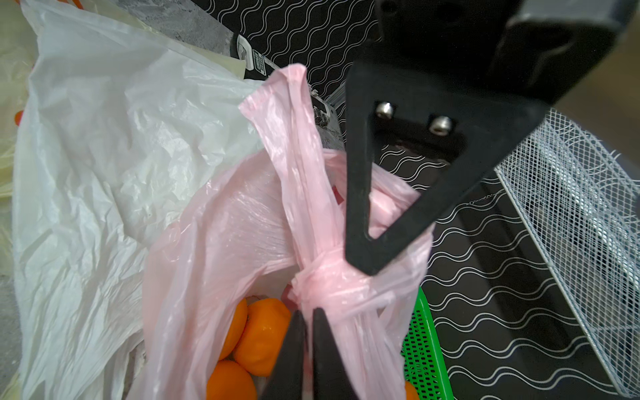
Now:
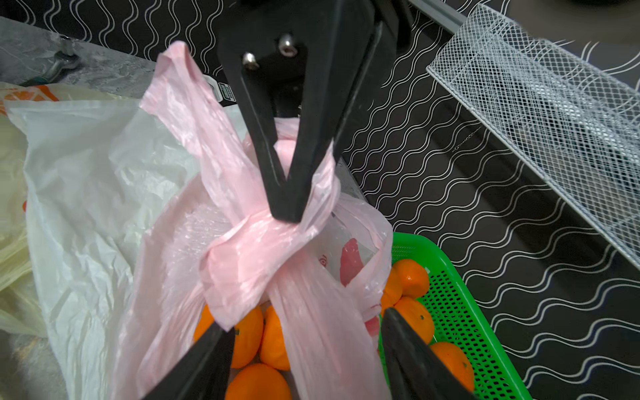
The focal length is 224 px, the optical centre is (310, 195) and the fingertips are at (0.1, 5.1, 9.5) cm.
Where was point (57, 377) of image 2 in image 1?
[10, 324]
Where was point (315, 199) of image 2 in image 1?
[404, 268]
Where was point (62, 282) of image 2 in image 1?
[44, 220]
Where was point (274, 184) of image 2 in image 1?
[361, 235]
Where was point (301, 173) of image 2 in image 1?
[399, 241]
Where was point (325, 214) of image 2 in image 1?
[412, 287]
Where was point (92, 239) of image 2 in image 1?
[88, 180]
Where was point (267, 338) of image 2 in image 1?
[248, 338]
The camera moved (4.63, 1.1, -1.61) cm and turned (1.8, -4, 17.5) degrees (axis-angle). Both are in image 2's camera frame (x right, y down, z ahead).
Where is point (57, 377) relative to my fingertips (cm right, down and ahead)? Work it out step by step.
Same point in image 1: (10, 324)
Lens distortion: small
Corrected for the turn = (10, 324) rotated by (-1.8, 4, -17.5) degrees = (92, 401)
Disparity in x = 92 - 57 = 35 px
Pixels from centre = 92 - 310 = -218 px
Depth = (focal length * move right - pixels from centre * move ahead) / disparity = (224 * 4.63 - (-218) * (-1.61)) / 35 = (1037.12 - 350.98) / 35 = 686.14 / 35 = 19.6 cm
Right of the camera: about -22.2 cm
Down from the camera: about 14.9 cm
Offset = (right, down, depth) - fingertips = (-22.2, 14.9, 19.6) - (0.1, 5.1, 9.5) = (-22.3, 9.8, 10.1) cm
Between the fingers? no
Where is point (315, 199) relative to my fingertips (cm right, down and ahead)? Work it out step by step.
Same point in image 1: (404, 268)
Lens distortion: small
Corrected for the turn = (404, 268) rotated by (-1.8, 4, -17.5) degrees = (443, 243)
Disparity in x = 443 - 315 = 128 px
Pixels from centre = 443 - 310 = 133 px
Depth = (focal length * move right - pixels from centre * move ahead) / disparity = (224 * 4.63 - 133 * (-1.61)) / 128 = (1037.12 - (-214.13)) / 128 = 1251.25 / 128 = 9.8 cm
Right of the camera = (x - centre x) * depth / focal length = (315 - 310) * 9.8 / 224 = 0.2 cm
Down from the camera = (y - centre y) * depth / focal length = (199 - 195) * 9.8 / 224 = 0.2 cm
Offset = (right, down, depth) - fingertips = (0.2, 0.2, 9.8) - (0.1, 5.1, 9.5) = (0.1, -4.9, 0.3) cm
Between the fingers? no
